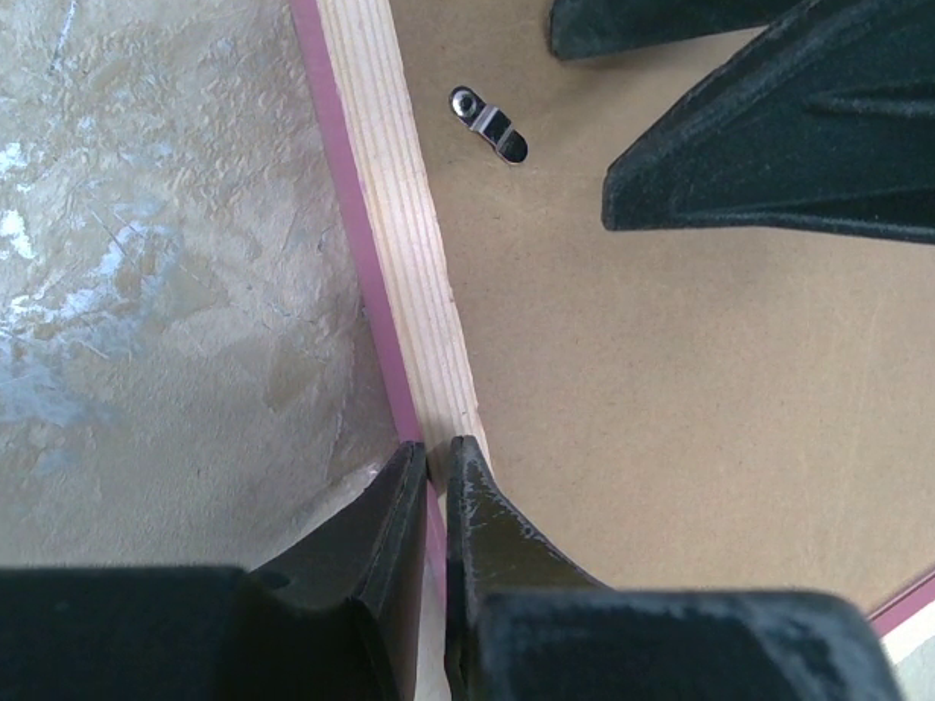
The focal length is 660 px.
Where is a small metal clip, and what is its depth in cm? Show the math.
Pixel: (481, 116)
Endpoints: (454, 89), (525, 156)
Apparent size = √((525 − 454)² + (156 − 89)²) = 98 px
Real size ≈ 2.3 cm
Depth = focal length × real size / apparent size = 660 × 2.3 / 98 = 15.5 cm
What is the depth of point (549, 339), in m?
0.172
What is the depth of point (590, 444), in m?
0.182
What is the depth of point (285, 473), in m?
0.154
